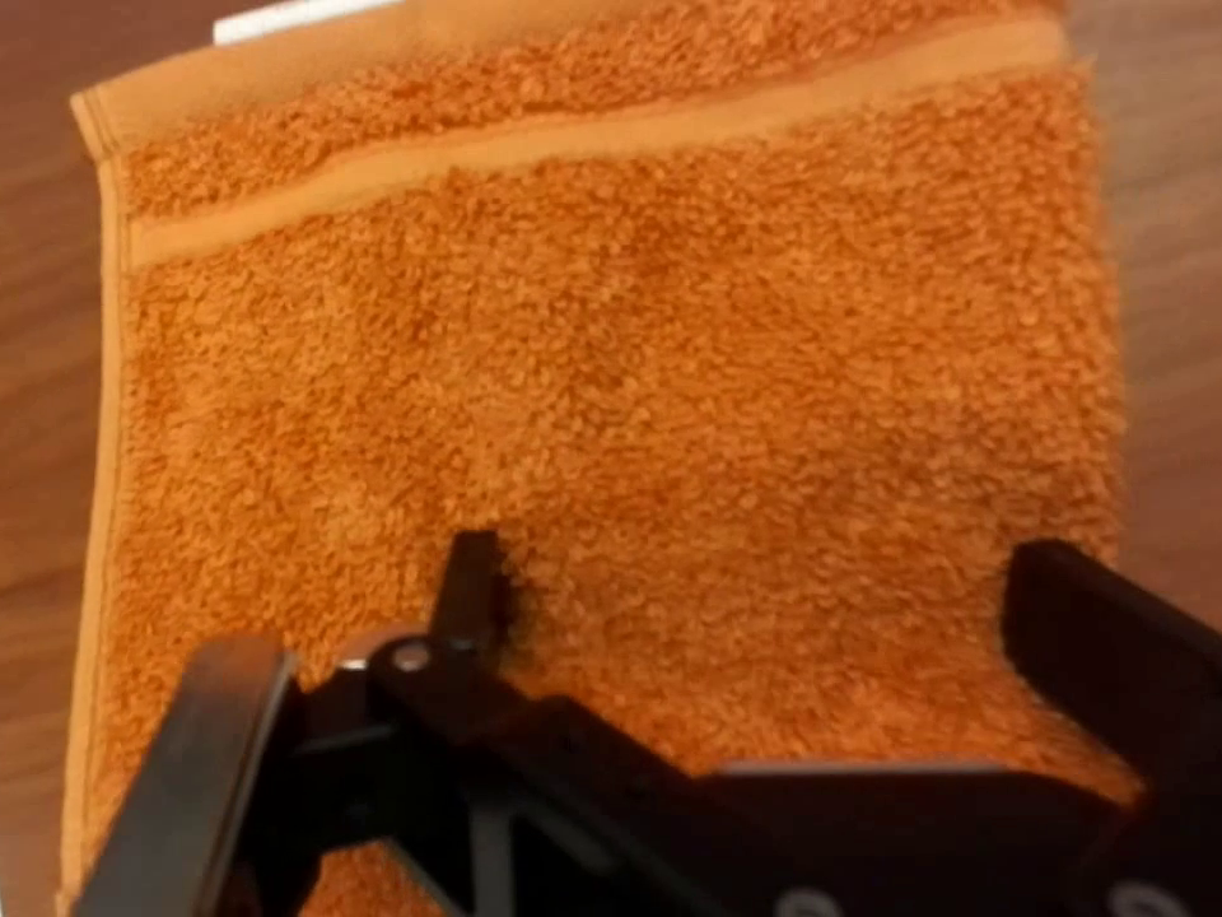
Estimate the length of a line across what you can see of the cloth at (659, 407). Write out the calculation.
Real size: about 19.9 cm
Edge pixels: (99, 460), (1118, 364)
Apparent size = sqrt((1118 - 99)^2 + (460 - 364)^2) = 1024 px
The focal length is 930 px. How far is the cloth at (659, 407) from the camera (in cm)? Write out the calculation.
Distance from the camera = focal length * real size / apparent size = 930 * 19.9 / 1024 = 18.1 cm
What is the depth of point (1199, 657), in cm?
11.8
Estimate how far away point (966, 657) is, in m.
0.16
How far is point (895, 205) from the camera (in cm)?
17.4
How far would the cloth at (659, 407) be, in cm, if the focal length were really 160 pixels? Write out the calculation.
Distance from the camera = focal length * real size / apparent size = 160 * 19.9 / 1024 = 3.1 cm
